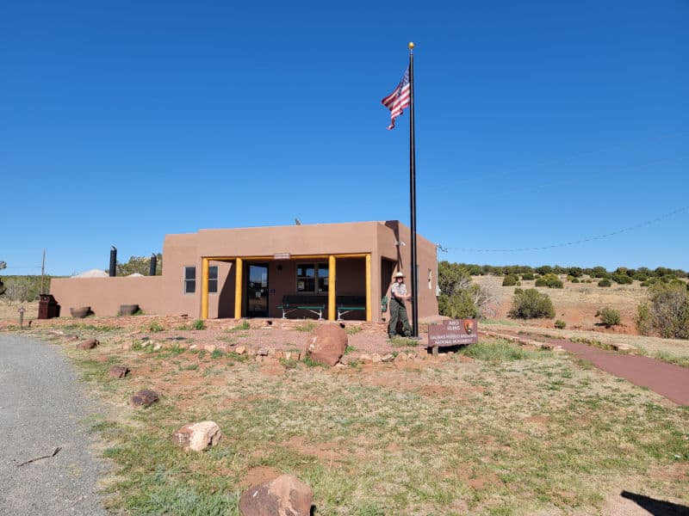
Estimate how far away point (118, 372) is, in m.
7.756
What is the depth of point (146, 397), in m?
6.020
